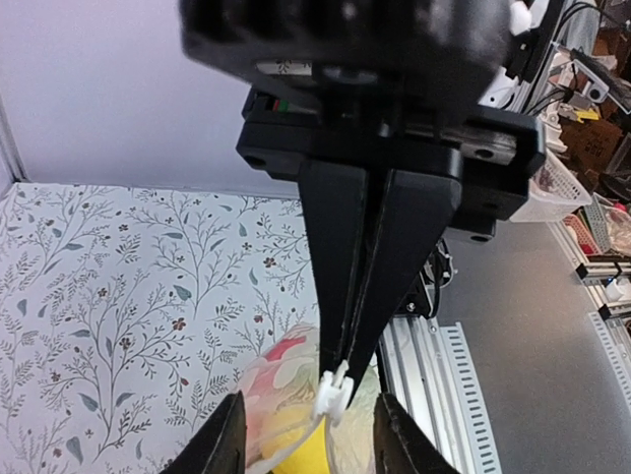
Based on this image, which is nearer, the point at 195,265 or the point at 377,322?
the point at 377,322

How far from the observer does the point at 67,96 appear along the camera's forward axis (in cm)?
47.9

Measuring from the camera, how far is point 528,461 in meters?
0.335

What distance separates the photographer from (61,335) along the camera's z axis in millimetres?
359

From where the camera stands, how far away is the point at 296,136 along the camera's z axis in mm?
101

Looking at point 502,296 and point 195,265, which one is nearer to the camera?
point 195,265

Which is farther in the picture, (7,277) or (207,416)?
(7,277)

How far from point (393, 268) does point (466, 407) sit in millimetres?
406

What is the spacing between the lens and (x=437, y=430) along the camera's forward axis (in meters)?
0.363

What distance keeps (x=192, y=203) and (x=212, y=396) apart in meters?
0.332

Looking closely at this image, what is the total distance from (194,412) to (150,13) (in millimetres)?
554

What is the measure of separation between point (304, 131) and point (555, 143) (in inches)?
51.60

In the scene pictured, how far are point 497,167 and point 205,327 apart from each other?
399 mm

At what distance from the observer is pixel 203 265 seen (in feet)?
1.589

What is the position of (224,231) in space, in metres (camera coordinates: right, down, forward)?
(-0.145, -0.009, 0.537)

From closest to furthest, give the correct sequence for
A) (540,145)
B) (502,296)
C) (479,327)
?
(540,145)
(479,327)
(502,296)

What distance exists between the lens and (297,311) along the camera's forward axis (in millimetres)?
459

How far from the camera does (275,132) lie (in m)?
0.104

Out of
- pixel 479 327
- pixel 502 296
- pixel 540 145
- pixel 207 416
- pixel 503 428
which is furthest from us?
pixel 502 296

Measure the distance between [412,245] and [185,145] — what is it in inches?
22.98

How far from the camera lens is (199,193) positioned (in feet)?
1.932

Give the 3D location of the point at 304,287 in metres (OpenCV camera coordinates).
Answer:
(-0.016, 0.071, 0.489)

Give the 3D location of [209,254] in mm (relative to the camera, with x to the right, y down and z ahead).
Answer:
(-157, 27, 500)
